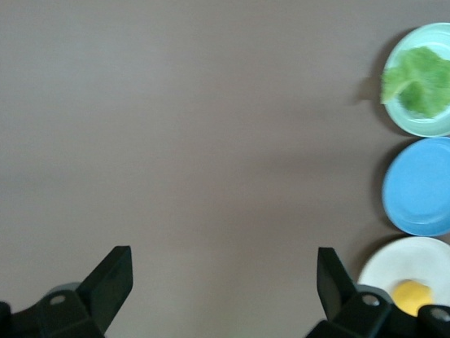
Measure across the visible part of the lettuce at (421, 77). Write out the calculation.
Actual span: about 11.1 cm
Edges: (411, 111), (430, 50)
Span in the image = sqrt((430 - 411)^2 + (111 - 50)^2) = 64 px
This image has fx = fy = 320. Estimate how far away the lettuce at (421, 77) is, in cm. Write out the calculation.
Depth = focal length * actual span / span in the image = 320 * 11.1 / 64 = 55.5 cm
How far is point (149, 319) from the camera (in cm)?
62.8
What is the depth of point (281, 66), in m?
0.55
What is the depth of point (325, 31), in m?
0.55
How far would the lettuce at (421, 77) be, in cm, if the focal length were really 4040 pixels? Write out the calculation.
Depth = focal length * actual span / span in the image = 4040 * 11.1 / 64 = 700.7 cm
